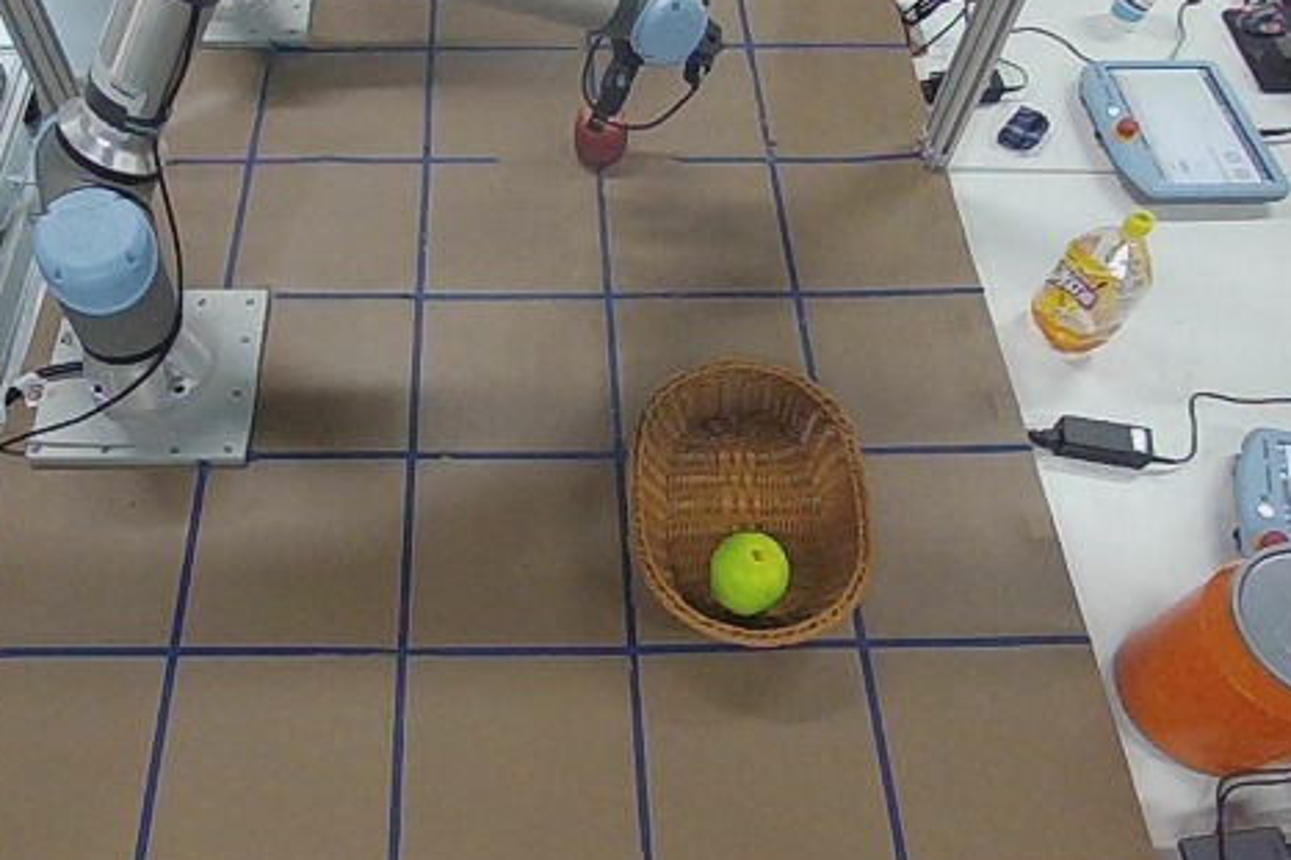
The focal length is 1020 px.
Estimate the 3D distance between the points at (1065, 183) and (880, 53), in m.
0.33
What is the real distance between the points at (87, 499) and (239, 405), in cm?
20.0
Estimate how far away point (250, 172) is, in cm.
140.6
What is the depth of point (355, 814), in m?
0.98
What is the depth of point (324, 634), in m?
1.07
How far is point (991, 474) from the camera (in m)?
1.16
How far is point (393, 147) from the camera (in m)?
1.44
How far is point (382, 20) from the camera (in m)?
1.57
